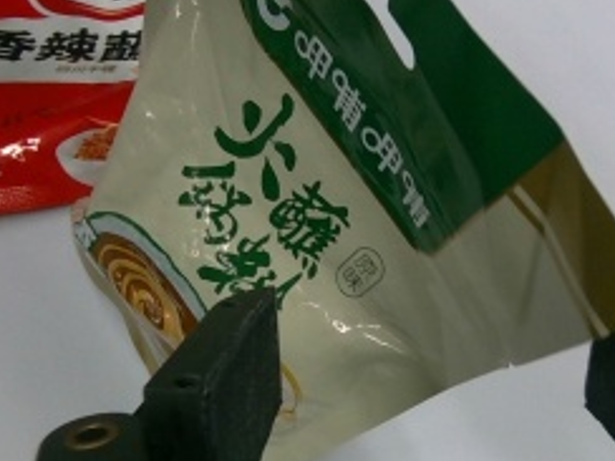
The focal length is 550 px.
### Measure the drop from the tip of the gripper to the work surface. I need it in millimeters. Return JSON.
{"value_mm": 105}

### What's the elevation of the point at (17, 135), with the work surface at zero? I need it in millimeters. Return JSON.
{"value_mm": 23}

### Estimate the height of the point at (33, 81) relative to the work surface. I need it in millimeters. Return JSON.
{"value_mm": 16}

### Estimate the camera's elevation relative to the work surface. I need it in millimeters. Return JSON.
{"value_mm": 209}

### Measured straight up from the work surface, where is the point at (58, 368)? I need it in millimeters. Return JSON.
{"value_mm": 0}

